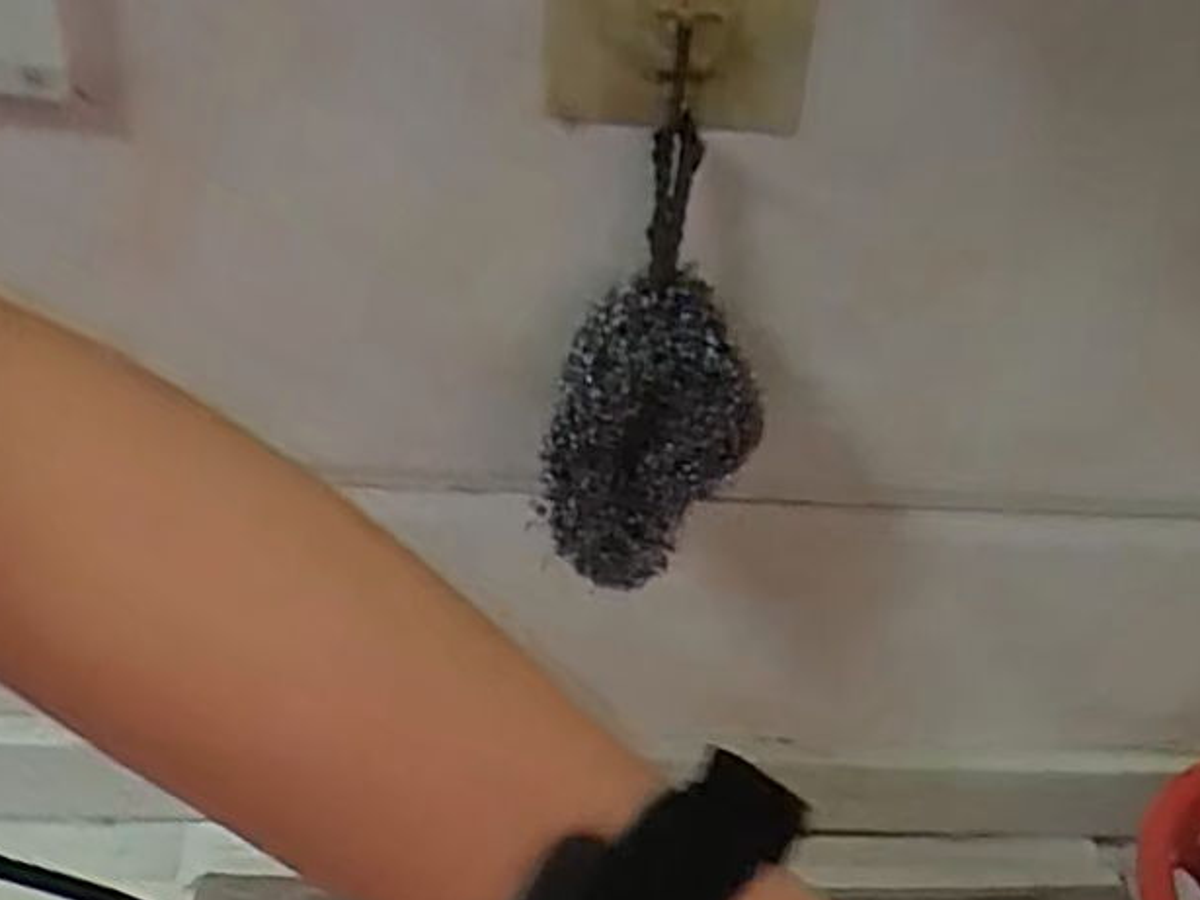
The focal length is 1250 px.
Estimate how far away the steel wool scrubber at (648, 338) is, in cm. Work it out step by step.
Edge pixels: (700, 136), (544, 524)
Real size ~ 12.6 cm
Size in pixels = sqrt((700 - 544)**2 + (524 - 136)**2) = 418 px
Distance = focal length * real size / size in pixels = 1250 * 12.6 / 418 = 37.7 cm
